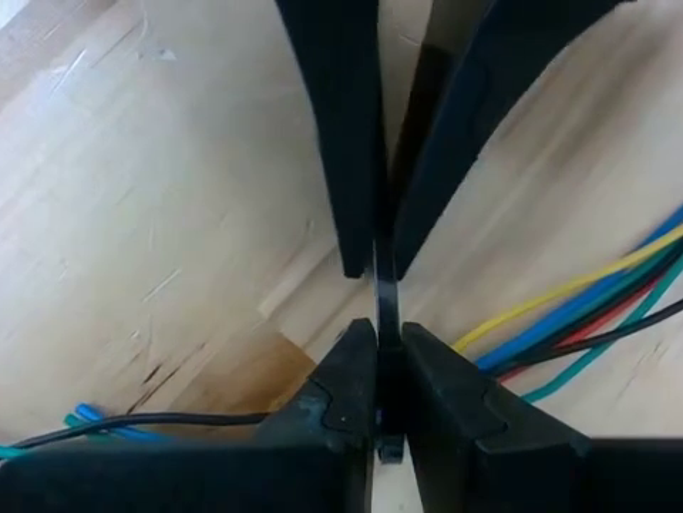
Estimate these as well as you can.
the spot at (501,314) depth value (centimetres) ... 12.8
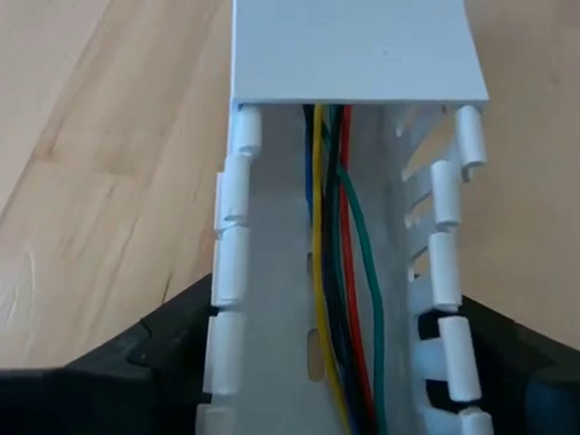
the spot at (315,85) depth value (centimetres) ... 7.9
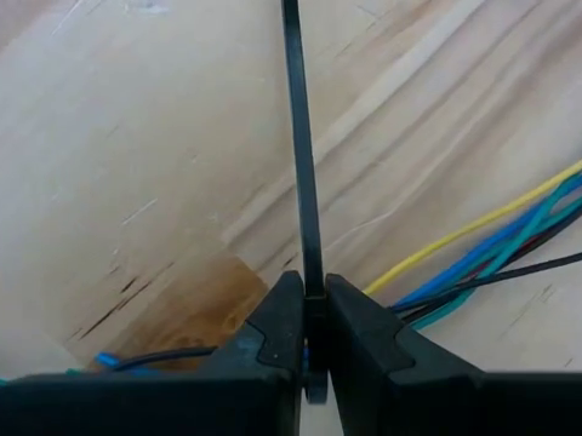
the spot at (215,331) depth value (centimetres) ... 12.3
